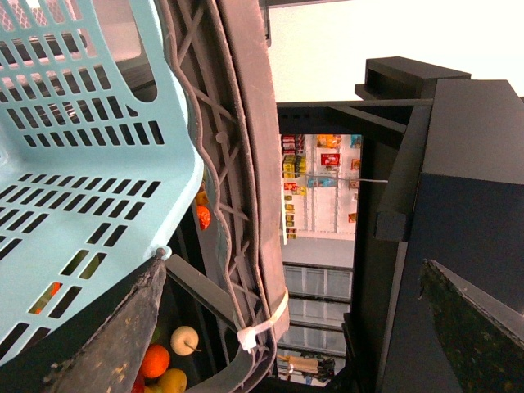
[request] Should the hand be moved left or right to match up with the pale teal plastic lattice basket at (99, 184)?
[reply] Left!
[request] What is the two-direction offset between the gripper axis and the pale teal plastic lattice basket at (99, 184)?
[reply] To center the pale teal plastic lattice basket at (99, 184) on the tool axis, the gripper moves 160 mm to the left and 70 mm down.
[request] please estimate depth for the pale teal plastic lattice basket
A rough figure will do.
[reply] The camera is 304 mm from the pale teal plastic lattice basket.
